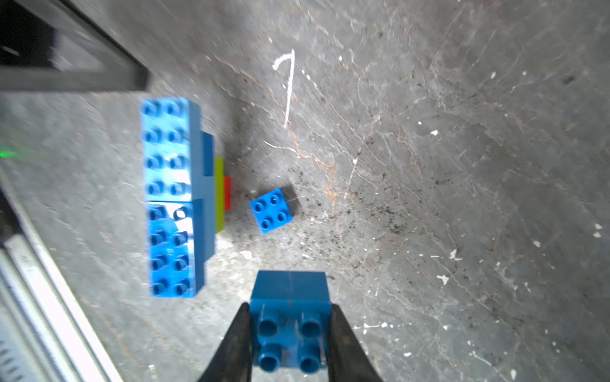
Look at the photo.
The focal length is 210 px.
From the camera, how far is the spot at pixel (507, 323) in mm? Leave out the unit.
210
The spot at pixel (102, 150) vs the spot at pixel (164, 226), which is nearer the lens?
spot at pixel (164, 226)
What's the z-distance of the spot at pixel (230, 165) from the camera in mm? Leave out the unit.
218
Camera distance of the spot at pixel (131, 211) in mm? Leave out the unit.
229
Depth of the spot at pixel (205, 19) from the viewer in mm? Leave out the unit.
212
Give the depth of the spot at pixel (505, 315) relative to the camera. Report lengths in mm. Leave out the unit.
209
